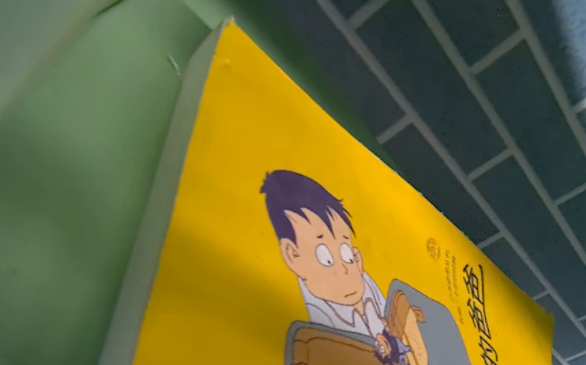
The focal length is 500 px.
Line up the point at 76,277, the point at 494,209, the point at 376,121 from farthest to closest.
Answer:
1. the point at 494,209
2. the point at 376,121
3. the point at 76,277

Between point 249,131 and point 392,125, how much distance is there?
19.8 cm

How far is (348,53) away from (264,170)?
0.585 ft

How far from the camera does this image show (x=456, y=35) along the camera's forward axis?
30.8 centimetres

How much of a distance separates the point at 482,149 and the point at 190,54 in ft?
0.742

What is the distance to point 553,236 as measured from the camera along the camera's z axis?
0.387 meters

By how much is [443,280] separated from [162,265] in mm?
125

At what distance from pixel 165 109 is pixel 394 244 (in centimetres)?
8.7

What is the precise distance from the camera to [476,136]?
0.344m

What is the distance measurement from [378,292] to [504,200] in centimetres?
24.0

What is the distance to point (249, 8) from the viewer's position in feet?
0.790

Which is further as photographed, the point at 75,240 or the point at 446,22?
the point at 446,22

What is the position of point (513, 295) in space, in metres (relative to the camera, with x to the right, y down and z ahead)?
(0.117, 0.054, 0.246)

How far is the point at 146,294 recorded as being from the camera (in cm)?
11.9

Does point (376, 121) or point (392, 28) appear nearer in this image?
point (392, 28)

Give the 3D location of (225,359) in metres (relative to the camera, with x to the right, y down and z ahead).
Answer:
(-0.016, 0.040, 0.122)

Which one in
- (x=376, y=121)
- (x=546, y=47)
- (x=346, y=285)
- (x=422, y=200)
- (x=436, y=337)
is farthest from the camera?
(x=376, y=121)

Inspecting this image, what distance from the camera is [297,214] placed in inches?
6.50

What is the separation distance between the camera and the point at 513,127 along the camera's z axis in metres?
0.336

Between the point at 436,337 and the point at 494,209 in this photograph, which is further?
the point at 494,209

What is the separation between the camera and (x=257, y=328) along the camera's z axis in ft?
0.437

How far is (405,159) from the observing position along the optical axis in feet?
1.189

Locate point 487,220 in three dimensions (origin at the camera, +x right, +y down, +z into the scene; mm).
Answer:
(156, 25, 387)
